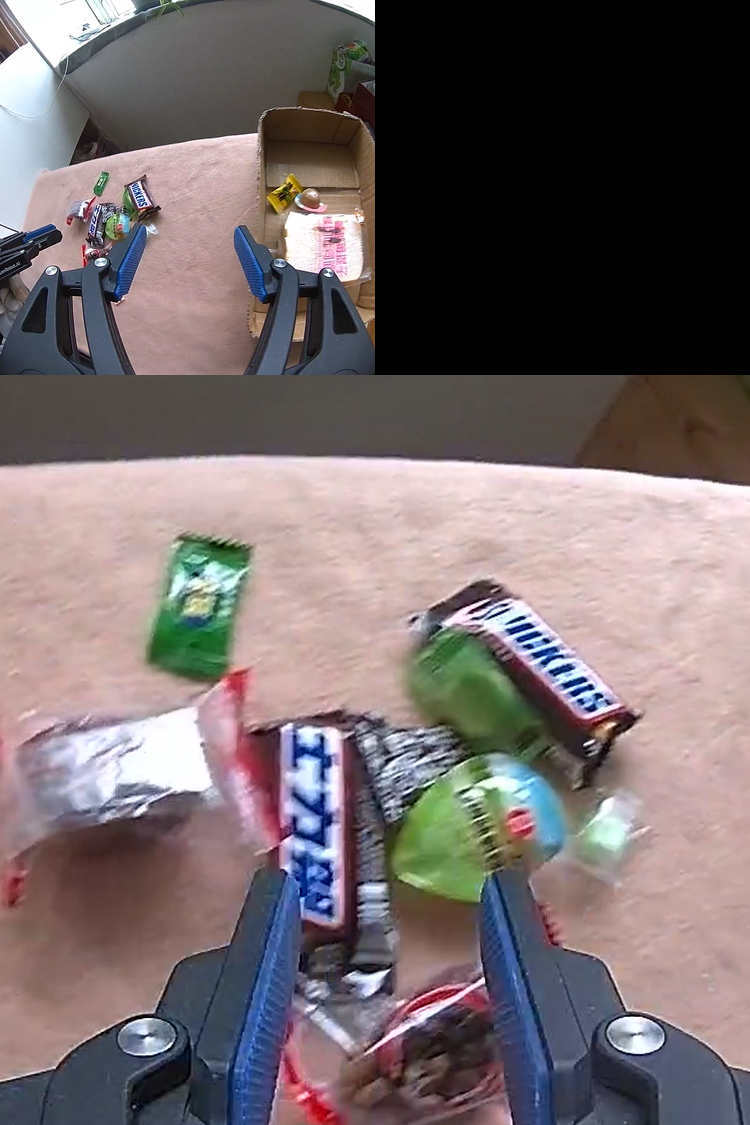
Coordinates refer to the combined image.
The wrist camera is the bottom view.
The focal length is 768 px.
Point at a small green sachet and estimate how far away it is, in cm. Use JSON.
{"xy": [197, 609], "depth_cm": 22.7}
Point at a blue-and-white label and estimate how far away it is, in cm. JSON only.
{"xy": [315, 833], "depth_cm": 19.5}
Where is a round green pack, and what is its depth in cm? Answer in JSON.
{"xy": [480, 827], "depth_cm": 20.9}
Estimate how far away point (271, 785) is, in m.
0.198
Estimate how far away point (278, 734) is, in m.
0.206
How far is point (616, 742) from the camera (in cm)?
25.7
